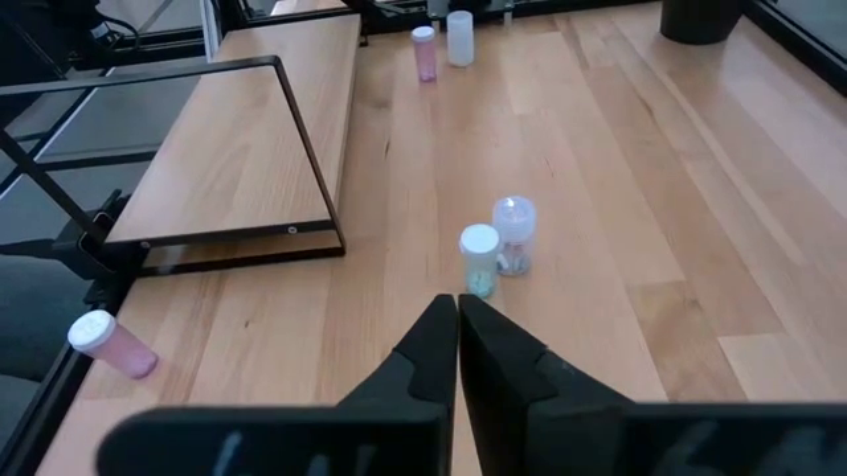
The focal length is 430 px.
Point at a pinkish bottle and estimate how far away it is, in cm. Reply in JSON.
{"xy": [425, 32], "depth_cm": 51.5}
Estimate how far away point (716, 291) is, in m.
0.318
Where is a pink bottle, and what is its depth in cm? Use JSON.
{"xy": [101, 337], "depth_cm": 28.4}
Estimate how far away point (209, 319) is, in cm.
35.5
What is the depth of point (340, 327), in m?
0.335
